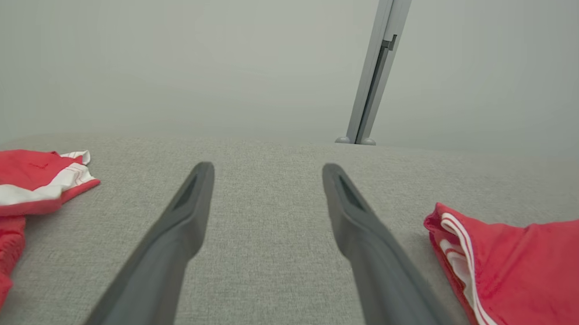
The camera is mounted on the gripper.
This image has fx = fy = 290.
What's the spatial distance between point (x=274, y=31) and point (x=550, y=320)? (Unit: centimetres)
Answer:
60.6 cm
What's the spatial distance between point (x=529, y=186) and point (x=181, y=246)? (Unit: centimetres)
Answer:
47.6 cm
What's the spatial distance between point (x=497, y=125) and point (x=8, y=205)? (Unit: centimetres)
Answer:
96.0 cm
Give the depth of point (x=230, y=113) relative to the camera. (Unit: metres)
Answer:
I'd say 0.697 m.
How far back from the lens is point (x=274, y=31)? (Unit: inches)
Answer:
About 23.8 in from the camera.
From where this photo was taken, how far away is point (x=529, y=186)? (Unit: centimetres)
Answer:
Point (x=529, y=186) sits about 39.2 cm away.
